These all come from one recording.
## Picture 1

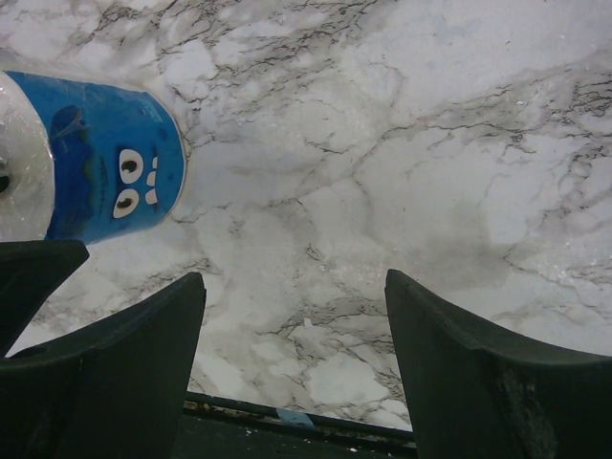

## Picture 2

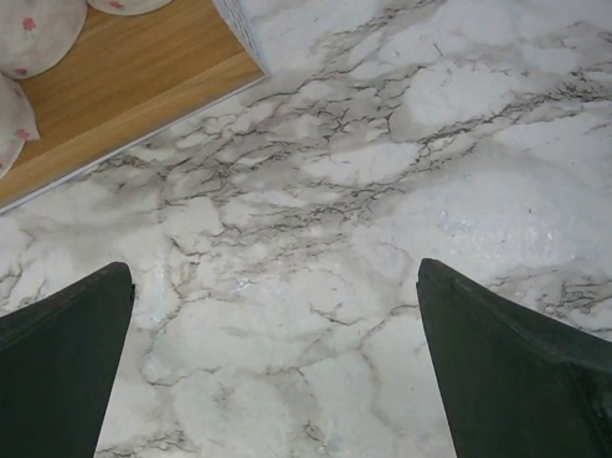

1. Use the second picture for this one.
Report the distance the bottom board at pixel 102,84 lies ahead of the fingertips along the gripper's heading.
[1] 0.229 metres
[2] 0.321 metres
[1] 0.229 metres
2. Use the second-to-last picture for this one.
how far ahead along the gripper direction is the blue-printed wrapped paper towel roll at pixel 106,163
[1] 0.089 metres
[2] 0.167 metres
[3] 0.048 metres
[1] 0.089 metres
